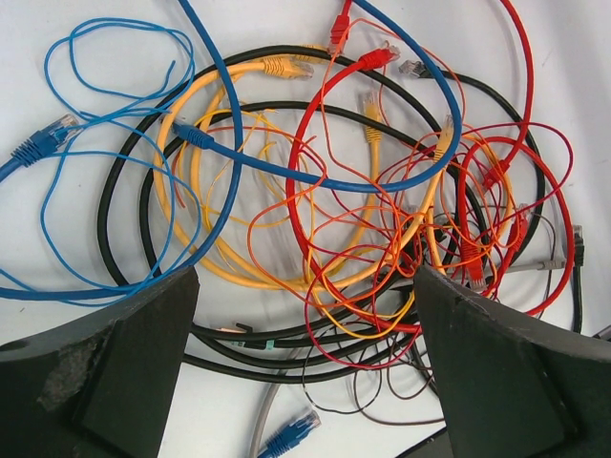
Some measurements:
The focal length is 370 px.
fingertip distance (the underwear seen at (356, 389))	not in this picture
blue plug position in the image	(286, 437)
